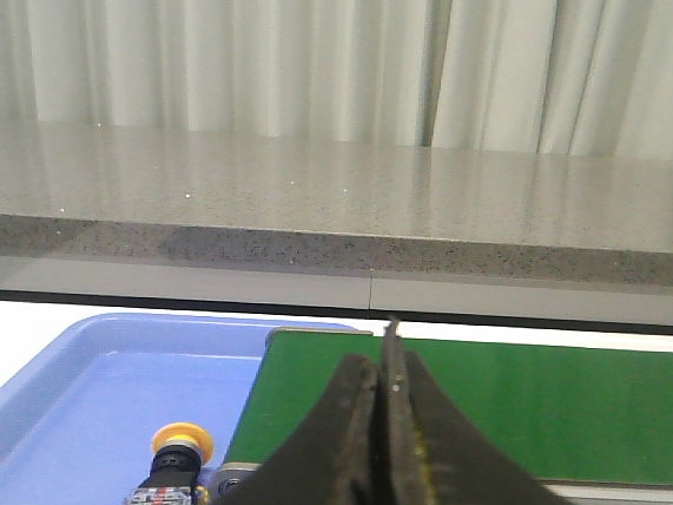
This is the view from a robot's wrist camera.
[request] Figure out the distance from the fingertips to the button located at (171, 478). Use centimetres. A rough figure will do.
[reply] 27cm
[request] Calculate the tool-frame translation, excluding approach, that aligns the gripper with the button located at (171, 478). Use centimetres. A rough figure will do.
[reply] 12cm to the left / 17cm down
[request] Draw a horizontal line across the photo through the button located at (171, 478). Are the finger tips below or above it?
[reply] above
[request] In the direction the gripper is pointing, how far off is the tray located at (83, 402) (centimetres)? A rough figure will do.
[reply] 29cm
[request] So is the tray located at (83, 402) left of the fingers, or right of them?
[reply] left
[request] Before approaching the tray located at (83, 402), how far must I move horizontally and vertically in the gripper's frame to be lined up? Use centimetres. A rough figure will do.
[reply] 22cm to the left / 19cm down
